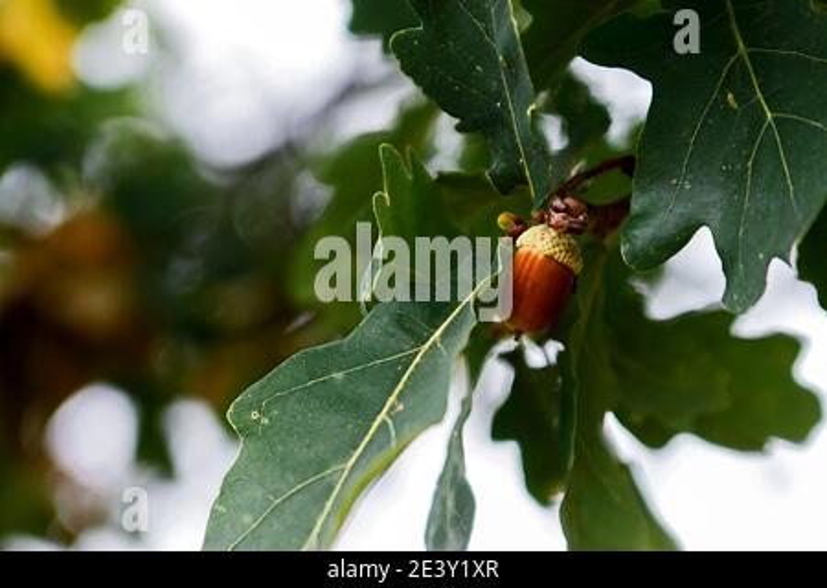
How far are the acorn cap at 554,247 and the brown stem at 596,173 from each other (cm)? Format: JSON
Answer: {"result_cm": 2.2}
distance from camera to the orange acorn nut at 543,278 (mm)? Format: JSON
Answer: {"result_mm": 455}
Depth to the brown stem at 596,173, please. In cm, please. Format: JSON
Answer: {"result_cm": 46.4}
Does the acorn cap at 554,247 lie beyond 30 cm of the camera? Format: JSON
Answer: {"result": true}
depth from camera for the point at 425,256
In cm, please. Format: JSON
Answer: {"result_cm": 46.4}
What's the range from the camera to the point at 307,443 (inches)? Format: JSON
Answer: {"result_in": 16.8}
